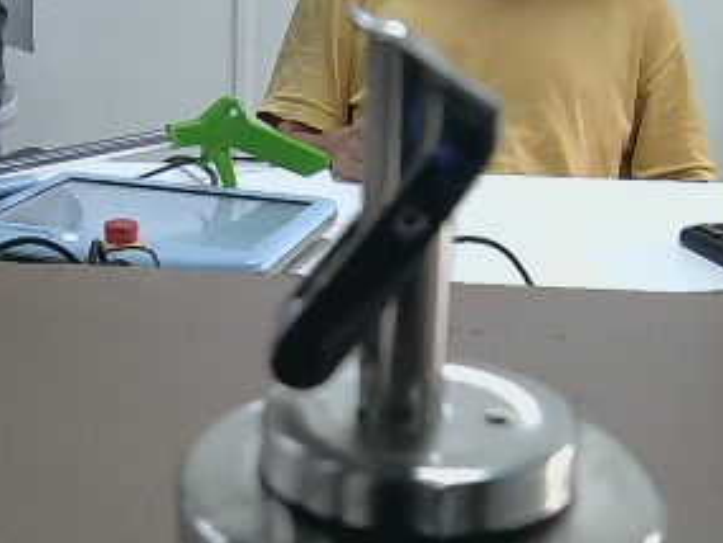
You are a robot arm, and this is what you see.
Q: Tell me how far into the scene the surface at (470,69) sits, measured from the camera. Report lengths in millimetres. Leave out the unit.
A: 1544
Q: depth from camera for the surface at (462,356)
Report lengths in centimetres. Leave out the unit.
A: 59
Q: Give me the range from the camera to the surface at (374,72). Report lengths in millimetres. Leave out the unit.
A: 111
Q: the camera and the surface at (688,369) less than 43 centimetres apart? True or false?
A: false
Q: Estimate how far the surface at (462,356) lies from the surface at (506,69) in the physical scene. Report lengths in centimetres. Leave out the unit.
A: 100
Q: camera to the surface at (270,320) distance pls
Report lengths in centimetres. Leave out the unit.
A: 63
